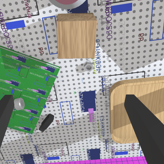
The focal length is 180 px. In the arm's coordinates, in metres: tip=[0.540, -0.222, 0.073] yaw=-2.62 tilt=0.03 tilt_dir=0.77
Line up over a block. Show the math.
Block: pixel (76, 35)
Spot straight below the gripper: (69, 41)
Offset right in the image ≈ 0.010 m
Offset up in the image ≈ 0.009 m
Image right, in the arm's axes = (cos(yaw), sin(yaw)) = (cos(-2.62), sin(-2.62)) = (-0.867, -0.498)
Image up, in the arm's axes = (-sin(yaw), cos(yaw)) = (0.498, -0.867)
Move = offset right × image right + offset up × image up = 0.010 × (-0.867, -0.498) + 0.009 × (0.498, -0.867) = (-0.004, -0.013) m
Goal = tip + move = (0.540, -0.222) + (-0.004, -0.013) = (0.536, -0.235) m
Length of the move = √((-0.004)² + (-0.013)²) = 0.014 m
Lined up to begin with (within 0.02 m)? 0.014 < 0.02, so yes
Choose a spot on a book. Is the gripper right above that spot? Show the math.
Book: pixel (18, 83)
Spot straight below the gripper: (69, 41)
Offset right in the image ≈ -0.103 m
Offset up in the image ≈ -0.106 m
Image right, in the arm's axes = (cos(yaw), sin(yaw)) = (cos(-2.62), sin(-2.62)) = (-0.867, -0.498)
Image up, in the arm's axes = (-sin(yaw), cos(yaw)) = (0.498, -0.867)
Move = offset right × image right + offset up × image up = -0.103 × (-0.867, -0.498) + (-0.106) × (0.498, -0.867) = (0.037, 0.143) m
Goal = tip + move = (0.540, -0.222) + (0.037, 0.143) = (0.577, -0.079) m
Length of the move = √(0.037² + 0.143²) = 0.148 m
Lined up (within 0.02 m)? 0.148 ≥ 0.02, so no
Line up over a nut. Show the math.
Nut: pixel (88, 69)
Spot straight below the gripper: (69, 41)
Offset right in the image ≈ 0.038 m
Offset up in the image ≈ -0.075 m
Image right, in the arm's axes = (cos(yaw), sin(yaw)) = (cos(-2.62), sin(-2.62)) = (-0.867, -0.498)
Image up, in the arm's axes = (-sin(yaw), cos(yaw)) = (0.498, -0.867)
Move = offset right × image right + offset up × image up = 0.038 × (-0.867, -0.498) + (-0.075) × (0.498, -0.867) = (-0.070, 0.046) m
Goal = tip + move = (0.540, -0.222) + (-0.070, 0.046) = (0.470, -0.176) m
Length of the move = √((-0.070)² + 0.046²) = 0.084 m
Lined up to begin with (within 0.02 m)? 0.084 ≥ 0.02, so no
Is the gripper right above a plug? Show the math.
Plug: pixel (46, 122)
Spot straight below the gripper: (69, 41)
Offset right in the image ≈ -0.050 m
Offset up in the image ≈ -0.205 m
Image right, in the arm's axes = (cos(yaw), sin(yaw)) = (cos(-2.62), sin(-2.62)) = (-0.867, -0.498)
Image up, in the arm's axes = (-sin(yaw), cos(yaw)) = (0.498, -0.867)
Move = offset right × image right + offset up × image up = -0.050 × (-0.867, -0.498) + (-0.205) × (0.498, -0.867) = (-0.059, 0.203) m
Goal = tip + move = (0.540, -0.222) + (-0.059, 0.203) = (0.481, -0.019) m
Length of the move = √((-0.059)² + 0.203²) = 0.211 m
Lined up (within 0.02 m)? 0.211 ≥ 0.02, so no
